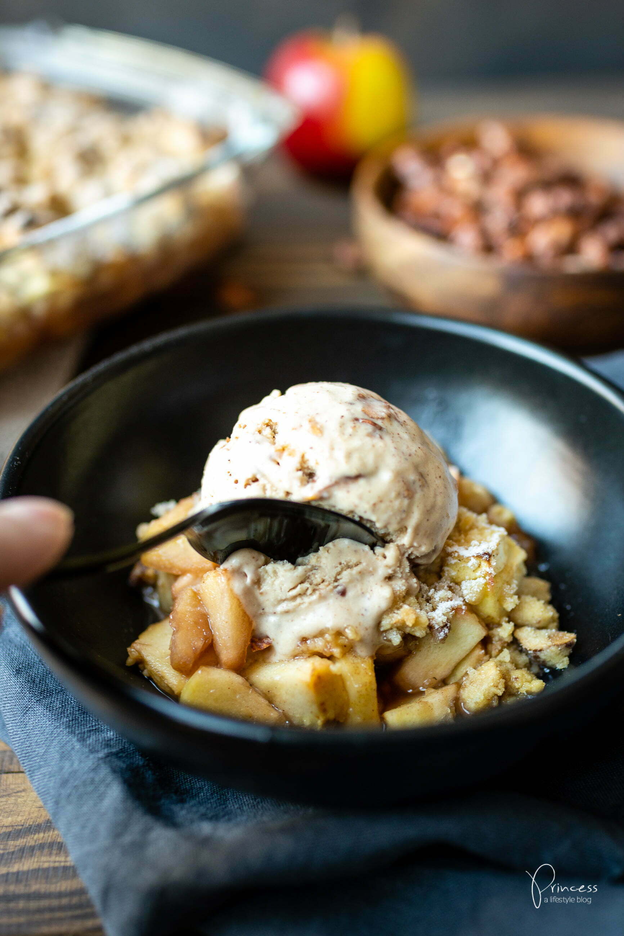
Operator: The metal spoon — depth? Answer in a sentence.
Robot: The depth is 243 millimeters.
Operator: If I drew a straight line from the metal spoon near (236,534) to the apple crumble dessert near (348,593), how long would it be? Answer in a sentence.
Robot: It comes to 29 millimeters.
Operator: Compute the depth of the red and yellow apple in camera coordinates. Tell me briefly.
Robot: Depth: 493 millimeters.
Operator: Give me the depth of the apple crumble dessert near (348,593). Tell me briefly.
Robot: 245 millimeters.
